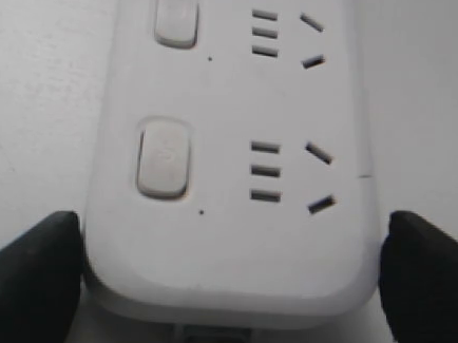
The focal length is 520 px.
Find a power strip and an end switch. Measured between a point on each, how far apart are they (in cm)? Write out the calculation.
Power strip: pixel (232, 251), depth ≈ 11.6 cm
End switch: pixel (164, 158), depth ≈ 12.3 cm
Offset in the image plane ≈ 2.6 cm
Depth offset = 12.3 - 11.6 = 0.7 cm
Total distance = sqrt(offset in the image plane^2 + depth offset^2) = sqrt(2.6^2 + 0.7^2) = 2.7 cm
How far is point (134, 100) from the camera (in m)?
0.129
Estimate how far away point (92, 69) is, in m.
0.163
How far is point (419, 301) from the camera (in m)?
0.105
